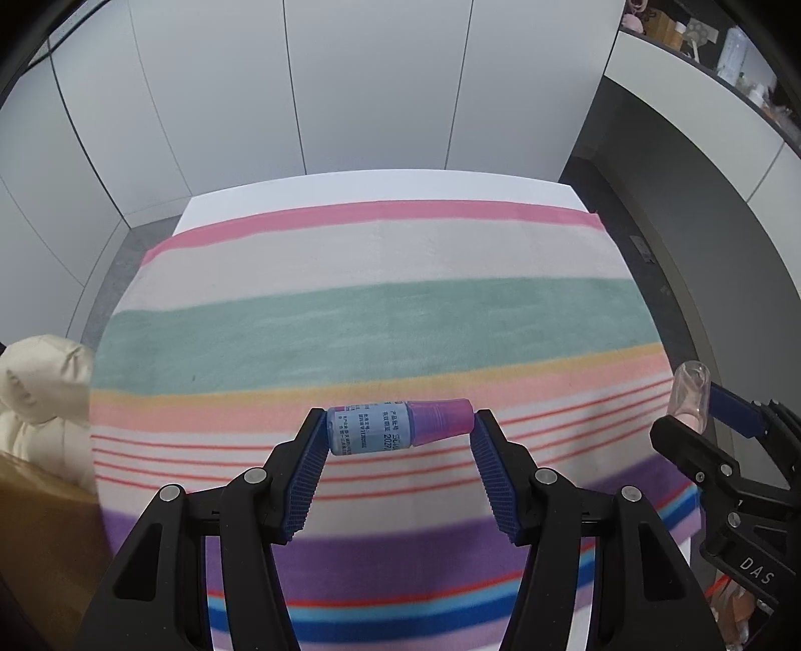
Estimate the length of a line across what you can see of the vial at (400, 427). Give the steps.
Real span ≈ 1.8 cm
Endpoints: (398, 401), (402, 448)
Apparent span = sqrt((402 - 398)^2 + (448 - 401)^2) = 47 px
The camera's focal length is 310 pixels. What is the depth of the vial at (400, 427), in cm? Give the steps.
Depth = focal length * real span / apparent span = 310 * 1.8 / 47 = 11.9 cm
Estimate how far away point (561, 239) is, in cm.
30.9
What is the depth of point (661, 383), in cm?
23.4
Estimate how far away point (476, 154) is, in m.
0.872
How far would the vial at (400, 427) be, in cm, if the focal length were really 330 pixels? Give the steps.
Depth = focal length * real span / apparent span = 330 * 1.8 / 47 = 12.6 cm
